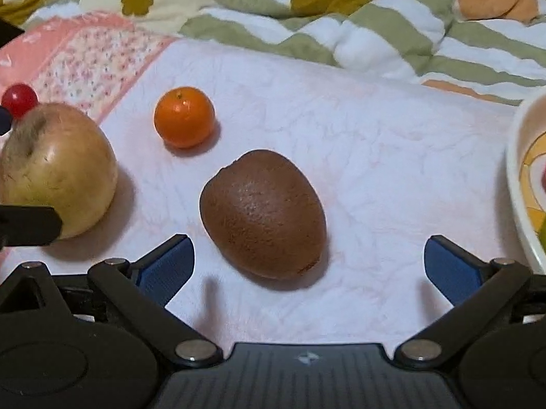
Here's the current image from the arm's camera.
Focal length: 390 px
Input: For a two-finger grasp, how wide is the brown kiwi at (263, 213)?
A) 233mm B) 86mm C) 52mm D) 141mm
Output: C
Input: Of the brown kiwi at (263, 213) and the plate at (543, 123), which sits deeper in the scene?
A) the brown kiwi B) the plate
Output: B
